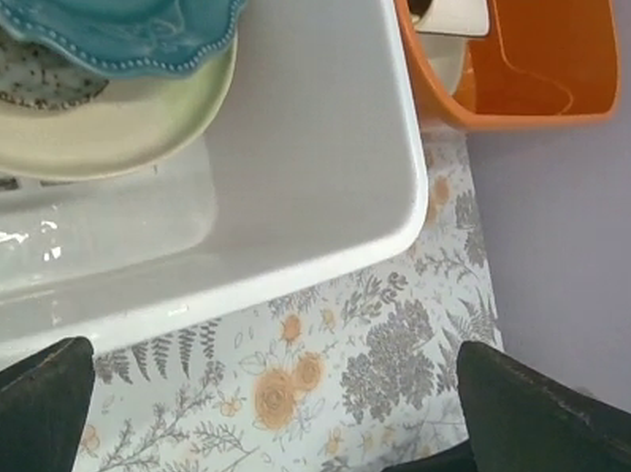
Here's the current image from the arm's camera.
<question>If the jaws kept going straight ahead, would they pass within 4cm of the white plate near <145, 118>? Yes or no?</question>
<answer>no</answer>
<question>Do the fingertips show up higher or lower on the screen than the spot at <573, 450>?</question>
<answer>higher</answer>
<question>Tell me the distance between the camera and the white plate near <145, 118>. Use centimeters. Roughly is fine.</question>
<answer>30</answer>
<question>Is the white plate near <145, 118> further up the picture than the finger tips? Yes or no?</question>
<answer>yes</answer>
